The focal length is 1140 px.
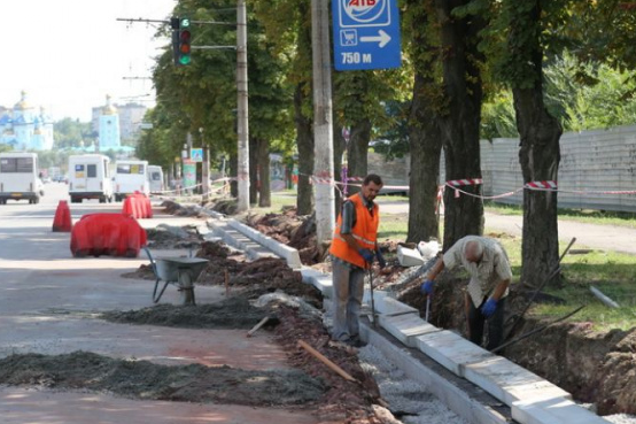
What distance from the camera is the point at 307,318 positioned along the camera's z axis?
14205 mm

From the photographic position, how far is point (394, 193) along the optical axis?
59.9 m

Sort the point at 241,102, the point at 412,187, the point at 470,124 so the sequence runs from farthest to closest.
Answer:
the point at 241,102 > the point at 412,187 > the point at 470,124

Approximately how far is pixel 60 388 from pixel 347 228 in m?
4.20

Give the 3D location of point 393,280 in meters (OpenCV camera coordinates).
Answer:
(1.09, 1.00, 16.55)

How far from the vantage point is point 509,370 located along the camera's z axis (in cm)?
950

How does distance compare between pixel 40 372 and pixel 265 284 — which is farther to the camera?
pixel 265 284

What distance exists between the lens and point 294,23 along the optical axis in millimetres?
29395

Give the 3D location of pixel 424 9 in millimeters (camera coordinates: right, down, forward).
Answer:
(1667, -3173, 17787)

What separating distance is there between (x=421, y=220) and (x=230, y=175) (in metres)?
57.0

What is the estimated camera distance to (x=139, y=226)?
2549 centimetres

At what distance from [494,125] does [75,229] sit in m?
22.1

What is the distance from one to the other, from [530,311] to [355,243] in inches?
80.3

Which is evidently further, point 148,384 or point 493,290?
point 493,290

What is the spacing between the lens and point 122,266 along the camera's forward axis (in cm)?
2209

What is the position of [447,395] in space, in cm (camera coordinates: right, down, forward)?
(110, 156, 966)

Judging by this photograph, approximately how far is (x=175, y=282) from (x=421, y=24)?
21.9ft

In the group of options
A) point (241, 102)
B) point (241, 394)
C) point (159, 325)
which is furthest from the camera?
point (241, 102)

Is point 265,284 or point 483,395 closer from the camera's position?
point 483,395

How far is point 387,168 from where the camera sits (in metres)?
66.9

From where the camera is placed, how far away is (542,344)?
36.0 feet

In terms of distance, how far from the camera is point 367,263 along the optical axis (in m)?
12.5

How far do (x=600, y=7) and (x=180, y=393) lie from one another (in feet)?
27.4
